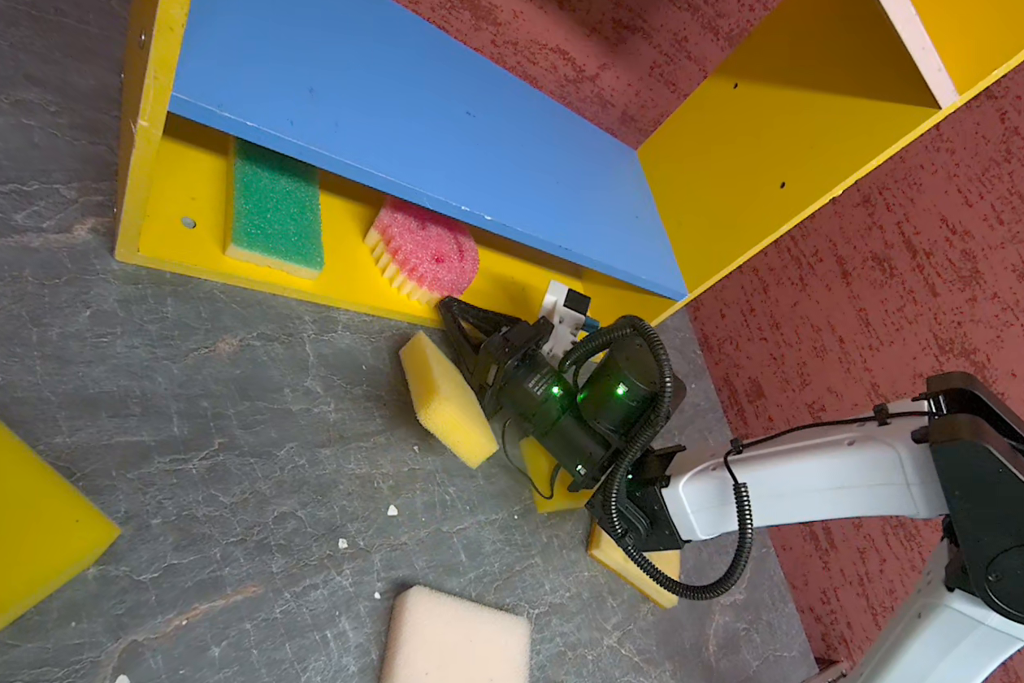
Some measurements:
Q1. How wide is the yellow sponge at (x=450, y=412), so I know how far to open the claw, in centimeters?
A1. 4.9 centimeters

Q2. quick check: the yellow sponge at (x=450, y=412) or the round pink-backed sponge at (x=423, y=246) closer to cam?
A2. The yellow sponge sits closer.

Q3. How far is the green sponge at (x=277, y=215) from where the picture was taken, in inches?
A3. It's 17.4 inches away.

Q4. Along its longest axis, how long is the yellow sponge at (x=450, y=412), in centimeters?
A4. About 11.3 centimeters.

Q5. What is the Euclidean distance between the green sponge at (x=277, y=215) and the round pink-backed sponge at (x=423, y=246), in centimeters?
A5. I'd say 12.5 centimeters.

